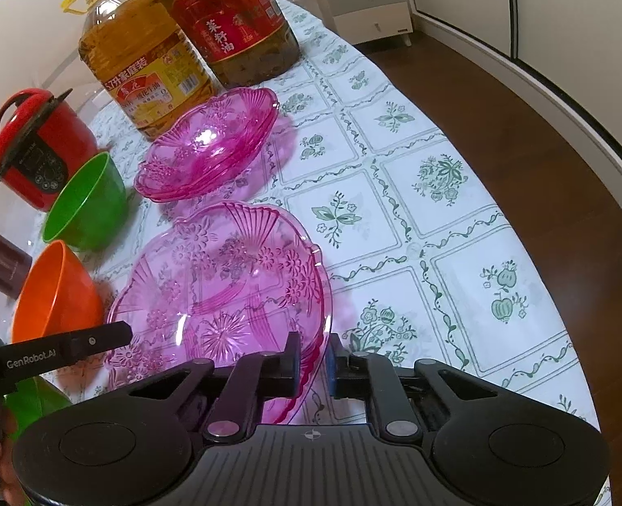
### Point (430, 199) and point (494, 345): which of them is farther from the lens?
point (430, 199)

### how far away is point (419, 157) from the camera in this shot
Answer in centimetres. Leave out the unit.
23.8

### Tell me how far it is between point (172, 239) and point (419, 157). Answer in centimetres. Leave out the unit.
21.0

### So how far is point (66, 237) from point (430, 199) (centimetres)? Leave out the unit.
38.7

### Less than 10 centimeters between the lens and point (172, 239)?
no

### Checking: how far is point (132, 147) from my camera right now (centimetres)? Leave out the unit.
50.3

